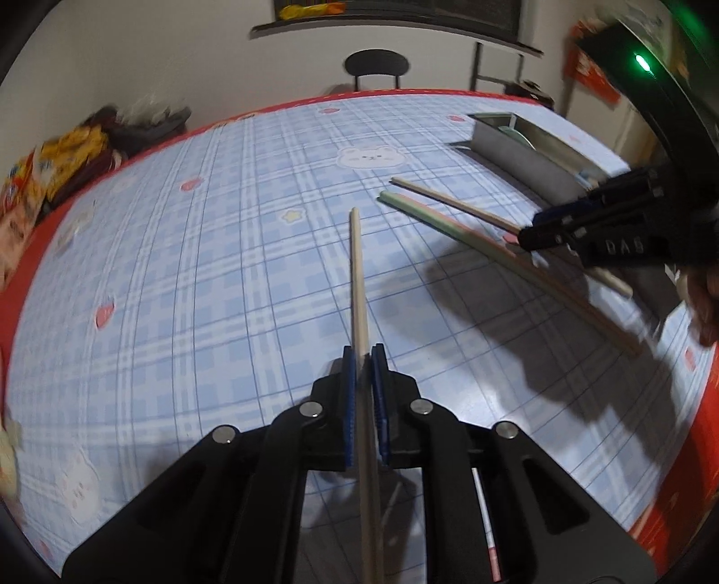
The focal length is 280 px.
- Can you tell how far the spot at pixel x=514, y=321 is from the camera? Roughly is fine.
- 5 inches
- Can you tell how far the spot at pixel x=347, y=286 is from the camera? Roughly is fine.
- 6 inches
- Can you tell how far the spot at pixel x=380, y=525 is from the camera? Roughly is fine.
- 3 inches
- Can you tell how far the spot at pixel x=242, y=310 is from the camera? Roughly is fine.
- 6 inches
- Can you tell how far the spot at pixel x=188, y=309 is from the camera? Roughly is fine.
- 6 inches
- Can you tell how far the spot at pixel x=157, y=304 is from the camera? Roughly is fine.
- 6 inches
